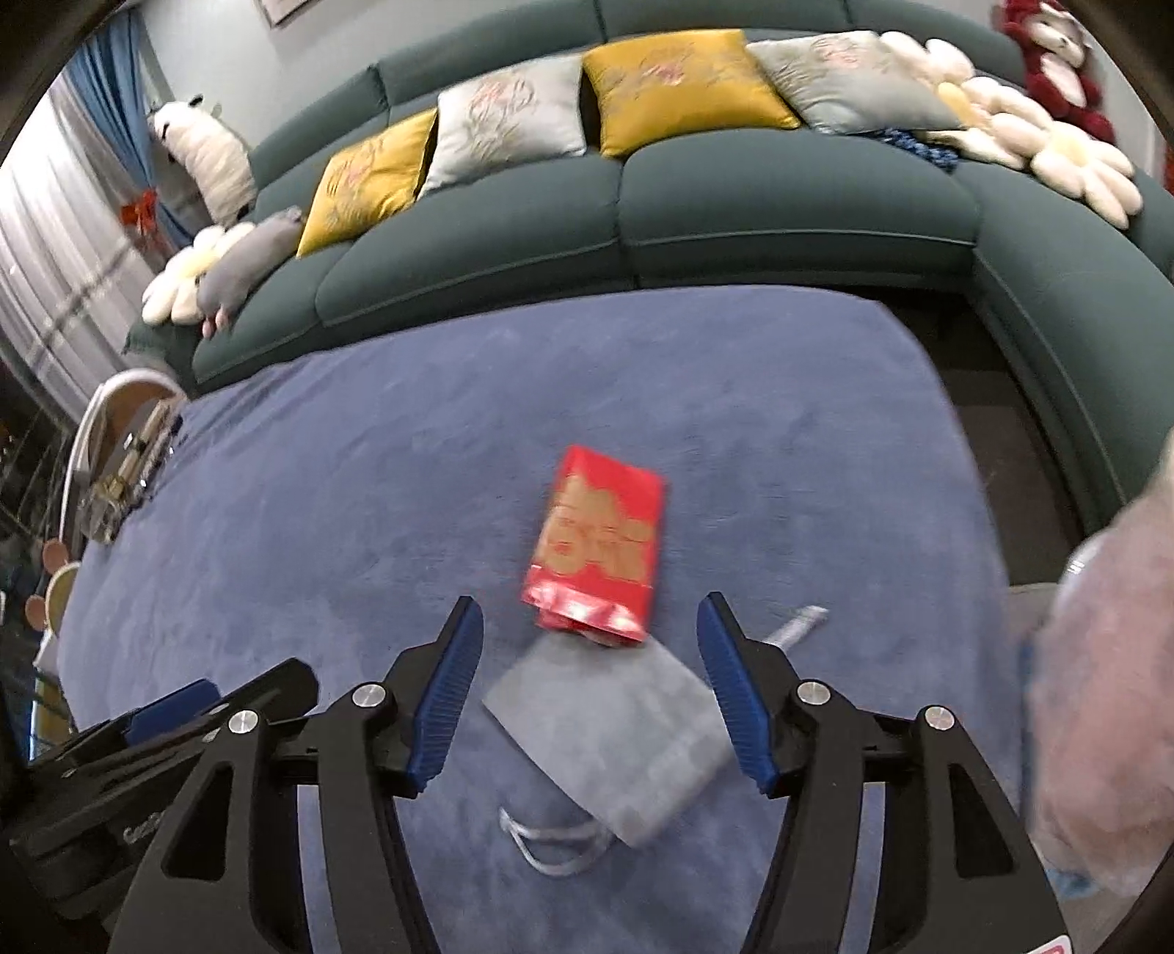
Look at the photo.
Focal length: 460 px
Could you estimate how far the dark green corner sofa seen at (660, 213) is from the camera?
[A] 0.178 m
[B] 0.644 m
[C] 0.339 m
B
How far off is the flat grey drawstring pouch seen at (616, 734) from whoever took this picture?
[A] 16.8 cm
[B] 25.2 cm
A
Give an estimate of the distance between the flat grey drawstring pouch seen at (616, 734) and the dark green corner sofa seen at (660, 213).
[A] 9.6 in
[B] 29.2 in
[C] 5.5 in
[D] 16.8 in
B
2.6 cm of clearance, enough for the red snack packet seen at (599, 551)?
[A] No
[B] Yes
A
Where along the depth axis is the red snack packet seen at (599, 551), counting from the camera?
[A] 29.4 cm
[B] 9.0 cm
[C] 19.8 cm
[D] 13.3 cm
C
